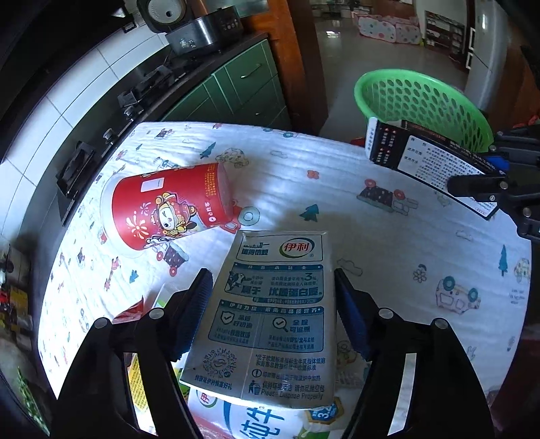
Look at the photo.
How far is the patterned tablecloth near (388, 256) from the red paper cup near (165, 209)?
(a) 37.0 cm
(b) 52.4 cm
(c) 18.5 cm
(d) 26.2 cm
c
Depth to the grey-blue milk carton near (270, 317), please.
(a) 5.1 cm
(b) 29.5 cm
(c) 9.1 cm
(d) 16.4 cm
c
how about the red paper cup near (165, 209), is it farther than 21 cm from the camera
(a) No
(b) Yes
a
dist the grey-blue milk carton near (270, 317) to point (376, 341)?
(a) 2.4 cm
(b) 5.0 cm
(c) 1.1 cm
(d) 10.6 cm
b
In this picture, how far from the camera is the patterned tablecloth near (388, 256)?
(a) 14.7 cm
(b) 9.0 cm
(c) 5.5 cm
a
